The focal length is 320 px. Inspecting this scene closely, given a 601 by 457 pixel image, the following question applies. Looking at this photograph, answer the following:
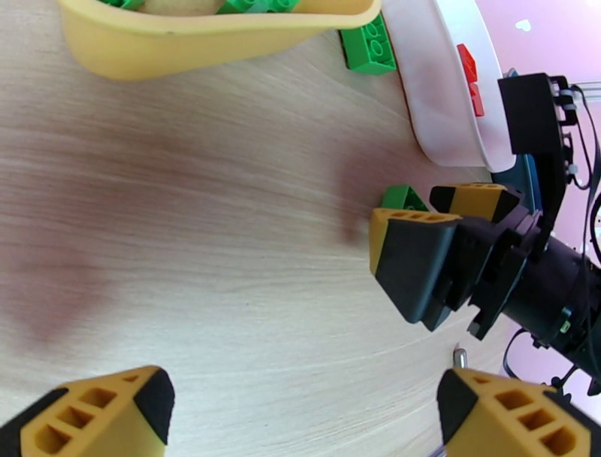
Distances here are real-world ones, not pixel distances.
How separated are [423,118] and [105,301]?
250 millimetres

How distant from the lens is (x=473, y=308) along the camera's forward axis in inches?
13.88

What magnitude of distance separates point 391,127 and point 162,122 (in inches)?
6.76

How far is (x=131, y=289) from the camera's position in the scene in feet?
0.397

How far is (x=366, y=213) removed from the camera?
0.212m

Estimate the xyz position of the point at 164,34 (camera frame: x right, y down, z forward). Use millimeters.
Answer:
(-38, -55, 66)

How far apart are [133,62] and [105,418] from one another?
11.7cm

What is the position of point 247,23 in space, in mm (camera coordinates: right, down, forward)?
(-17, -65, 80)

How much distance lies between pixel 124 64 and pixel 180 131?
0.153ft

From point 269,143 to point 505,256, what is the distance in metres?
0.132

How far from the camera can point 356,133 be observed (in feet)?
0.674

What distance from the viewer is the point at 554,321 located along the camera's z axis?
120 mm

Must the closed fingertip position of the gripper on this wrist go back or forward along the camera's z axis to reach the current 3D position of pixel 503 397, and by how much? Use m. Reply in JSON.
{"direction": "back", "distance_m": 0.021}

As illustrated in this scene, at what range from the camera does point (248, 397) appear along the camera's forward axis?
158 millimetres

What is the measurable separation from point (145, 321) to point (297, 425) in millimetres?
122

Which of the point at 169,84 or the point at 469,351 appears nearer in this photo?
the point at 169,84

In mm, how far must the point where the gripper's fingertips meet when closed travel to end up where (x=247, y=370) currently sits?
79

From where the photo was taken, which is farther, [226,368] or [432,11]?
[432,11]

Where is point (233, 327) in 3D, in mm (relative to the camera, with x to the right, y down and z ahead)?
(-35, 46, 153)

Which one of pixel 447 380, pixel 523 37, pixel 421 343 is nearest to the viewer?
pixel 447 380

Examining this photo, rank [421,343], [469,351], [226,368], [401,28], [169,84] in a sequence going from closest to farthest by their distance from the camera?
[169,84]
[226,368]
[401,28]
[421,343]
[469,351]

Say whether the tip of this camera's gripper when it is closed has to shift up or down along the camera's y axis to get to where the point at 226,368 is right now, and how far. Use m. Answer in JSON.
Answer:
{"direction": "down", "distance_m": 0.021}

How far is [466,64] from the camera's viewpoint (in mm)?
250

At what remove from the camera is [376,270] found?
17.3cm

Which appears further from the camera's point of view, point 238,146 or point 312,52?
point 312,52

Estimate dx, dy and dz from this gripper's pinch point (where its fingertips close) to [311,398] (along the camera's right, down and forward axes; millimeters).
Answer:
(3, 58, 96)

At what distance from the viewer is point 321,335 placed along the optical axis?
190mm
